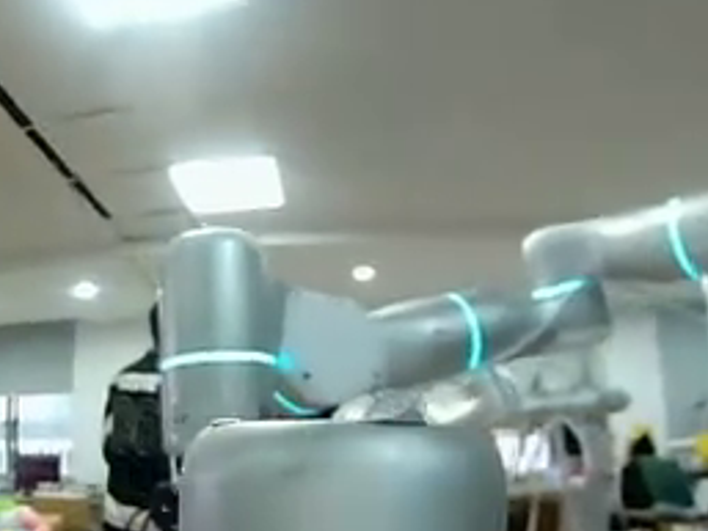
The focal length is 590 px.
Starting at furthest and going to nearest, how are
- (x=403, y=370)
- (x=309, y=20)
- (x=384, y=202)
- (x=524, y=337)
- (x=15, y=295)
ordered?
(x=15, y=295) > (x=384, y=202) > (x=309, y=20) > (x=524, y=337) > (x=403, y=370)

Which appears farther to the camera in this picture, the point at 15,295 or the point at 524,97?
the point at 15,295

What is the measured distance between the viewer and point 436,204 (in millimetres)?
3839

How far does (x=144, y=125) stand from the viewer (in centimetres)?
272.8

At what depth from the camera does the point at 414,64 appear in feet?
8.18

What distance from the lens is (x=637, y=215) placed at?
0.66 m

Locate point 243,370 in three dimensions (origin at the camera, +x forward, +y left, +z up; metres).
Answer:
(0.450, 0.087, -0.081)

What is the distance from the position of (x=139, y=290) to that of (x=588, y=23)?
13.134 feet

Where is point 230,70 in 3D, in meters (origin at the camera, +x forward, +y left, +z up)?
(2.437, 0.533, 0.876)

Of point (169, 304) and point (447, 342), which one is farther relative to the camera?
point (447, 342)

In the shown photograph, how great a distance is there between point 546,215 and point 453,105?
151.9 centimetres

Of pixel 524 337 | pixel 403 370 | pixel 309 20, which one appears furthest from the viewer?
pixel 309 20

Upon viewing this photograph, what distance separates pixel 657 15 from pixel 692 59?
38.5cm

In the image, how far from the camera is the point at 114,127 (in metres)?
2.71

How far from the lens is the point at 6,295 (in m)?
4.42

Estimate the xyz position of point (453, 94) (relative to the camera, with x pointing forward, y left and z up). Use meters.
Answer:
(2.705, -0.467, 0.833)

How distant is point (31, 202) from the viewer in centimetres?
325.6

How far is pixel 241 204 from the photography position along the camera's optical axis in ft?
11.70

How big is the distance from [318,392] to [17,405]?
5141mm

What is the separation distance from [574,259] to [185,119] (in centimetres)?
243.0

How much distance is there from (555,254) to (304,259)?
12.279ft

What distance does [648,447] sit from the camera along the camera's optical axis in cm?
395.4

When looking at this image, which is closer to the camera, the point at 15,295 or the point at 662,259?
the point at 662,259
